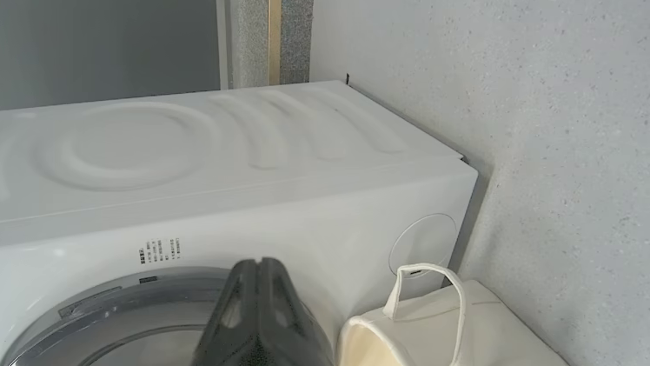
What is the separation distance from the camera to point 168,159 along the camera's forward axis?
0.569m

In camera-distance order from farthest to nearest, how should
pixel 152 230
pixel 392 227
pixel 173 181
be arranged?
pixel 392 227 → pixel 173 181 → pixel 152 230

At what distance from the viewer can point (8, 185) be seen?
0.476 meters

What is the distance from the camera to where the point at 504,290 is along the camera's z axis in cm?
63.9

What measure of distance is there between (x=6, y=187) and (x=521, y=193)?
0.653 meters

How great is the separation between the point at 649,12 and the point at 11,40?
4.344ft

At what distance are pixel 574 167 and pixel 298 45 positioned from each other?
741 millimetres

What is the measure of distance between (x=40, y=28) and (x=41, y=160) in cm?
77.8

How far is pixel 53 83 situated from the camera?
1151 mm

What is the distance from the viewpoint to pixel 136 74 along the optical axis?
1244 mm

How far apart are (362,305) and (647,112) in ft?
1.342

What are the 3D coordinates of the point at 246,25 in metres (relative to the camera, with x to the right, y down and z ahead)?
(-0.213, -0.420, 1.149)

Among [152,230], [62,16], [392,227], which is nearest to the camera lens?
[152,230]

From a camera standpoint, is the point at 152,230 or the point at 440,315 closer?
the point at 152,230

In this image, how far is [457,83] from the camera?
67.4 centimetres

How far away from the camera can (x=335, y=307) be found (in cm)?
63.3

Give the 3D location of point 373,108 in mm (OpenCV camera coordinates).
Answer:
(83, -134, 802)

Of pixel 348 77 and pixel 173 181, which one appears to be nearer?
pixel 173 181

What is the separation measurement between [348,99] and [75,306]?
1.946 feet

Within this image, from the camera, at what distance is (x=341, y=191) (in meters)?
0.538

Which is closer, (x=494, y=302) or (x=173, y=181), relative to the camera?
(x=173, y=181)

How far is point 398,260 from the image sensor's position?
0.640 m

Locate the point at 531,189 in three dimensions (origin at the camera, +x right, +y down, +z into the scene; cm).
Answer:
(25.6, 0.9, 58.2)
